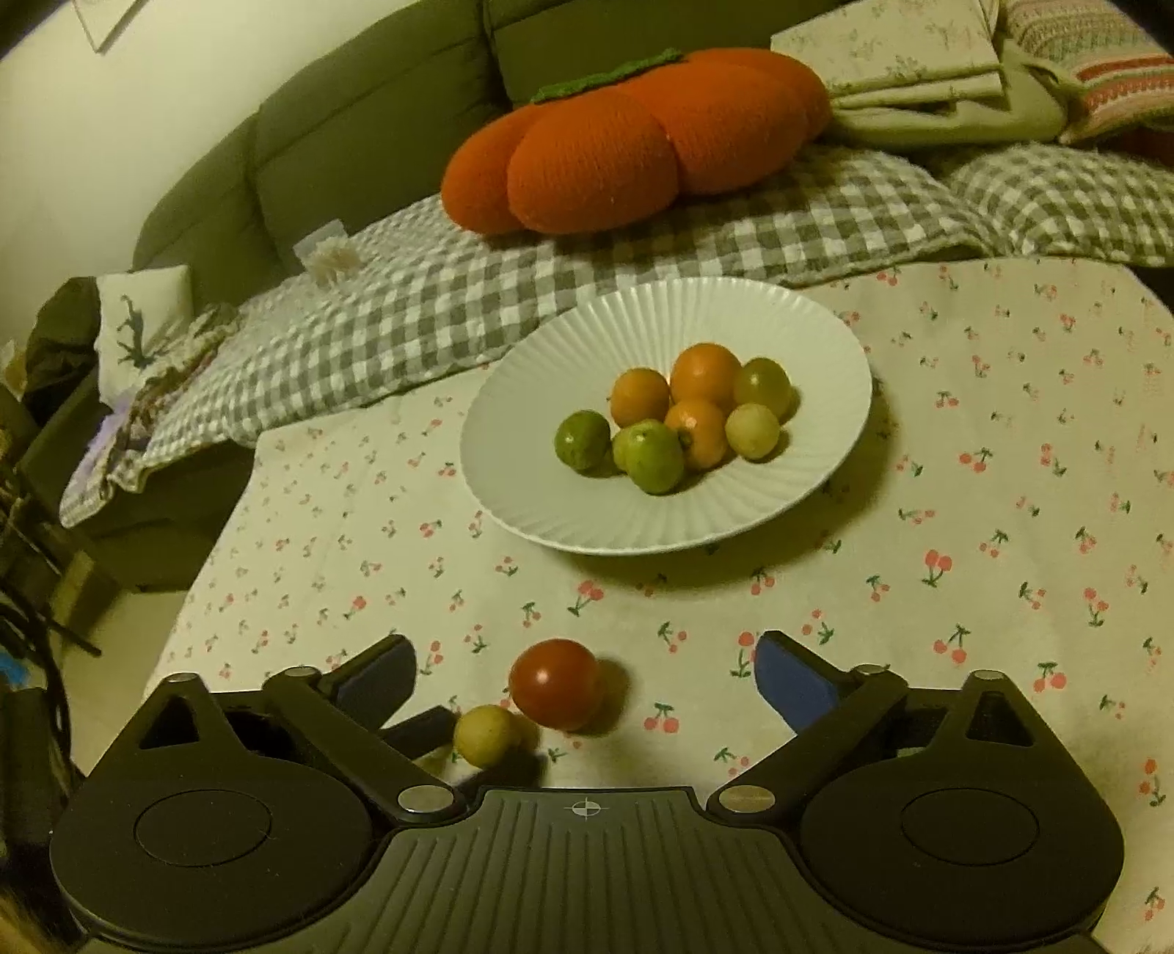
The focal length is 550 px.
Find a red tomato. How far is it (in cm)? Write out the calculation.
Position in the image: (556, 674)
Opposite edges: (514, 662), (598, 704)
Size in the image = √((598 - 514)² + (704 - 662)²) = 94 px
Real size ≈ 3.6 cm
Depth = focal length × real size / size in the image = 550 × 3.6 / 94 = 21.1 cm
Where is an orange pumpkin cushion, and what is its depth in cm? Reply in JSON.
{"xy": [605, 157], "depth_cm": 32.4}
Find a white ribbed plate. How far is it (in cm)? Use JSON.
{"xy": [564, 369], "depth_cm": 33.2}
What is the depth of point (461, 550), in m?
0.302
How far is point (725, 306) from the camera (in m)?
0.315
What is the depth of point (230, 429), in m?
0.528
